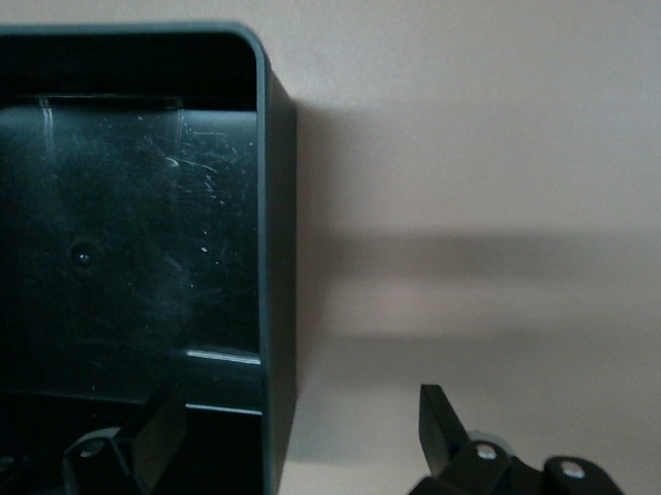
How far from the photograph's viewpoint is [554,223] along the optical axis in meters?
0.245

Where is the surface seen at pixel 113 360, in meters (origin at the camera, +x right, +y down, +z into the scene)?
(-0.160, 0.081, 0.289)

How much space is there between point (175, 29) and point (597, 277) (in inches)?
10.39

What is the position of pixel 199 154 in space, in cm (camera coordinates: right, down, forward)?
(-8.5, -6.1, 25.4)

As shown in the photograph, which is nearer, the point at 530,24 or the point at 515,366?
the point at 530,24

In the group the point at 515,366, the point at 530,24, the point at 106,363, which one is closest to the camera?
the point at 530,24

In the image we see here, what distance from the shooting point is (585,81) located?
0.228 meters

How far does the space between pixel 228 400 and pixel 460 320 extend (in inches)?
6.74

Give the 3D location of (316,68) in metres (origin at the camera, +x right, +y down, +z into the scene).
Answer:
(-0.010, -0.111, 0.244)

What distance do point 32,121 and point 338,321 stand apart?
24.3 centimetres

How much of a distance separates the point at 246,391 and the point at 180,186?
0.149 meters

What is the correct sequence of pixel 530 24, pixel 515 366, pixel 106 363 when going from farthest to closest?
1. pixel 106 363
2. pixel 515 366
3. pixel 530 24

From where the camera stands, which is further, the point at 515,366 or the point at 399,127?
the point at 515,366

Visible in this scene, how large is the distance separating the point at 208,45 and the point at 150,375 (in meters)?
0.235

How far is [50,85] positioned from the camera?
0.769 feet

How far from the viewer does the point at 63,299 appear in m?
0.284

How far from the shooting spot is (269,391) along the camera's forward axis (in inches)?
6.26

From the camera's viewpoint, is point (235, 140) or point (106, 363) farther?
point (106, 363)

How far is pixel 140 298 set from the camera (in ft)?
0.911

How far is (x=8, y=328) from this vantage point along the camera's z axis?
29.3 cm

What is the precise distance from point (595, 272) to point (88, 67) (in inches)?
12.01

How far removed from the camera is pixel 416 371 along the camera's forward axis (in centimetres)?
27.4

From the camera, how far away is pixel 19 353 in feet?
0.970
